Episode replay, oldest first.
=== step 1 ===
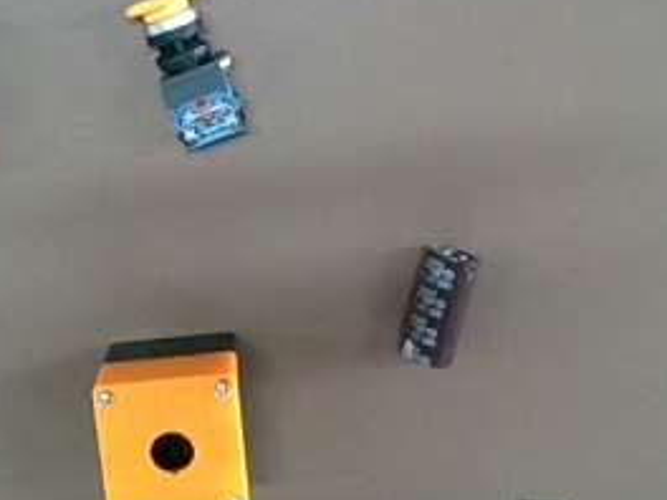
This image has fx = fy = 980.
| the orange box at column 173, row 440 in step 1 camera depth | 51cm |
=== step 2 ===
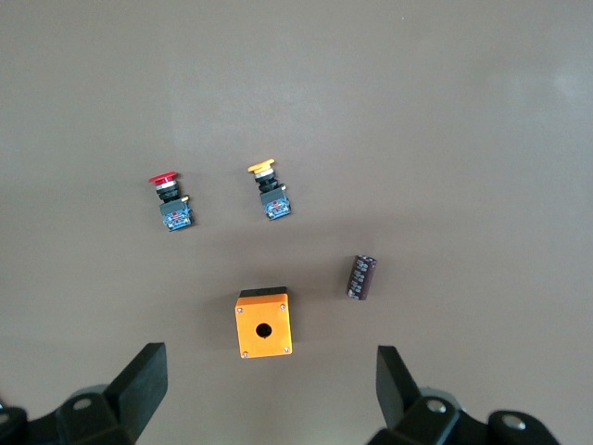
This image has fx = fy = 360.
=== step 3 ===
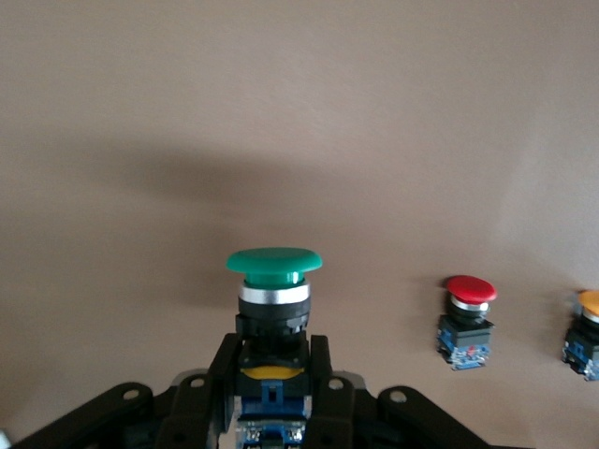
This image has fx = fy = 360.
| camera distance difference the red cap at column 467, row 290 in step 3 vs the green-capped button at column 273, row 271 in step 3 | 17cm |
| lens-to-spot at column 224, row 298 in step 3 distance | 30cm |
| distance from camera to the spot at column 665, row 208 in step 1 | 56cm |
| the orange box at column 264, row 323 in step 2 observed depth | 49cm |
